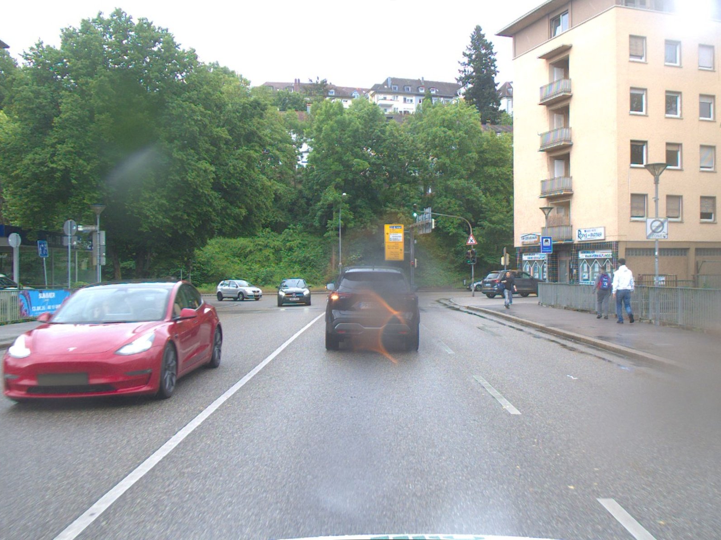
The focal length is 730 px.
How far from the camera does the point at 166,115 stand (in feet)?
133

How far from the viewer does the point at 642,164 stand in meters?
40.8

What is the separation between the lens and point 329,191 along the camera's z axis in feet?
254

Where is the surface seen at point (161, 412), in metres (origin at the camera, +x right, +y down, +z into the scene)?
(-2.15, 1.47, 7.97)

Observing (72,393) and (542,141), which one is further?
(542,141)

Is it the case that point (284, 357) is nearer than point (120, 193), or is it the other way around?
point (284, 357)

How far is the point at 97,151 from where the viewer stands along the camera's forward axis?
37661 millimetres

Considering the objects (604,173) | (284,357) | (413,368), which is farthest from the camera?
(604,173)

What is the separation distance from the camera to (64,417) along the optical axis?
327 inches

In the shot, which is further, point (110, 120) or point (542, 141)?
point (542, 141)

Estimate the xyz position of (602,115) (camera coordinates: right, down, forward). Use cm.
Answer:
(1390, -847, 4123)

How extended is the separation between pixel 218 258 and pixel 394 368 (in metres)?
66.6

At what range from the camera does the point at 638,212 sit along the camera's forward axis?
4058cm

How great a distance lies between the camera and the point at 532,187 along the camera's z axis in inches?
1903

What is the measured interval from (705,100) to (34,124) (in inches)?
1468

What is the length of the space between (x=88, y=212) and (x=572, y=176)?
2767 cm

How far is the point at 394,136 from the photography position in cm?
7821

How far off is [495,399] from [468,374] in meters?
2.26

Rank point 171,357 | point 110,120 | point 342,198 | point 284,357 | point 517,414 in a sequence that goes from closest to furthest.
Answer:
point 517,414
point 171,357
point 284,357
point 110,120
point 342,198

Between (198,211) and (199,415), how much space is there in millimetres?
35491

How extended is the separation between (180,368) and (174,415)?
5.56 ft

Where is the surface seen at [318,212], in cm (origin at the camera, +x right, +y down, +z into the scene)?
(-452, -599, 7975)

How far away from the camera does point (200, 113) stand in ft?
131
